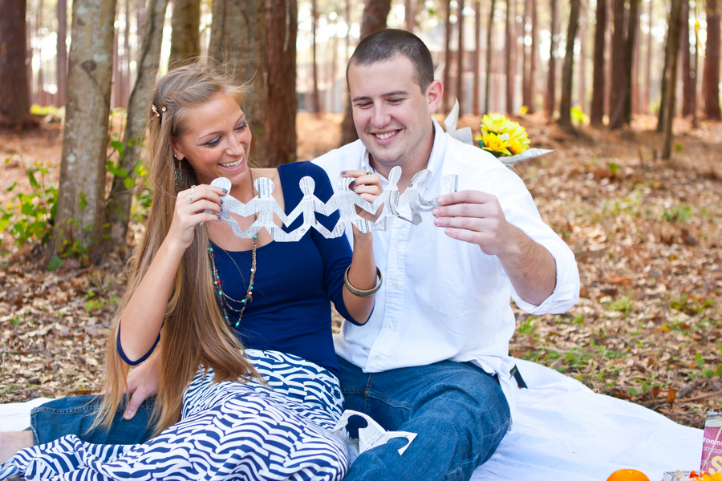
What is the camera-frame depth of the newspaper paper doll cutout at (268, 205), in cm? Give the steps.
Edge pixels: (266, 177), (274, 240)
Physical size parallel to the image plane ≈ 22.5 cm
Apparent size = √((274 - 266)² + (240 - 177)²) = 64 px
Focal length ≈ 580 px
Distance from the camera = focal length · physical size / apparent size = 580 · 22.5 / 64 = 203.9 cm
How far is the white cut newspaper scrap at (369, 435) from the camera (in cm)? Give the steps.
Edge pixels: (335, 425), (404, 451)
Physical size parallel to the image plane ≈ 24.7 cm
Apparent size = √((404 - 335)² + (451 - 425)²) = 74 px
Distance from the camera = focal length · physical size / apparent size = 580 · 24.7 / 74 = 193.6 cm
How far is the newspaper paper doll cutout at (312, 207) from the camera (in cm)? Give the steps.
Edge pixels: (303, 176), (303, 235)
Physical size parallel to the image plane ≈ 21.8 cm
Apparent size = 235 - 176 = 59 px
Distance from the camera = focal length · physical size / apparent size = 580 · 21.8 / 59 = 214.3 cm
